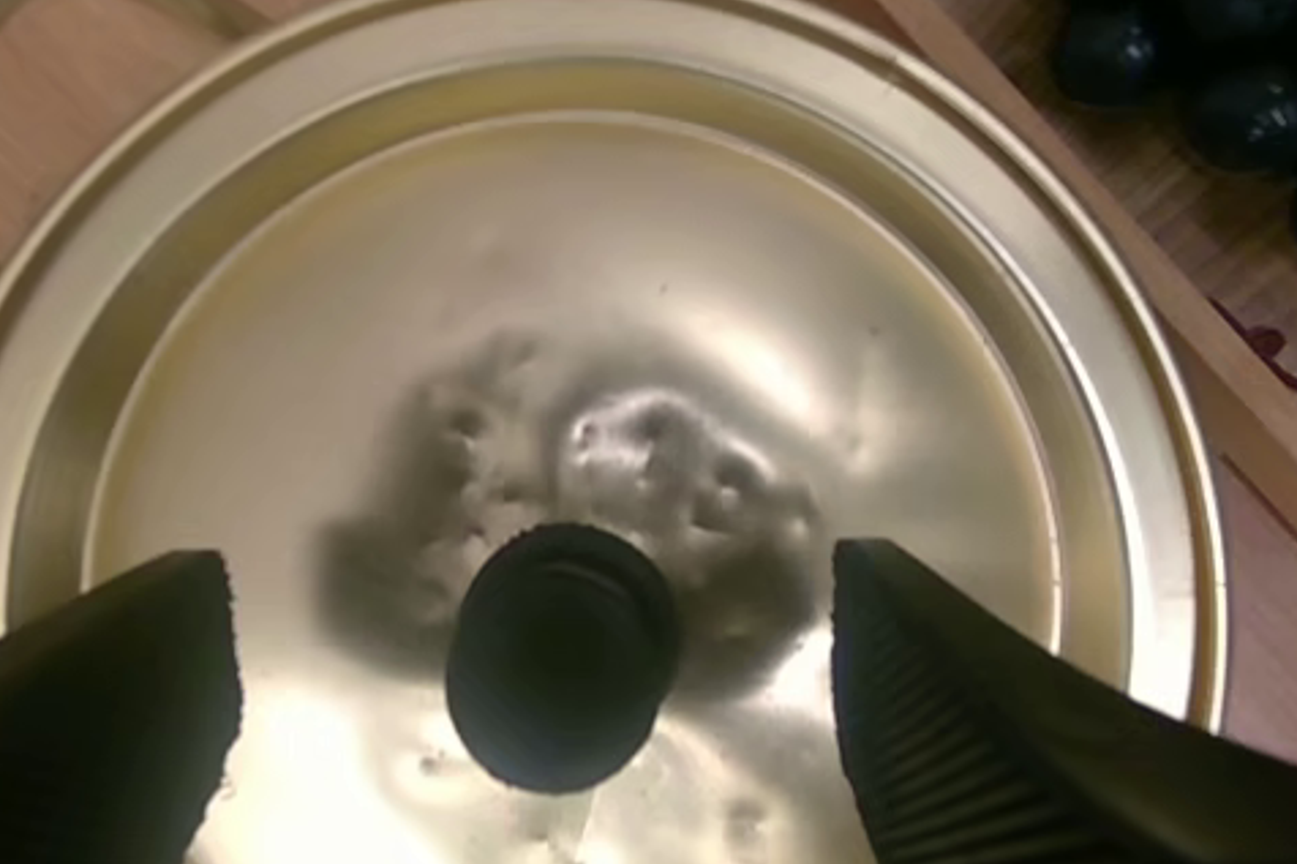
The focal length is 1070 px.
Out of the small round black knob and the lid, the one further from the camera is the lid.
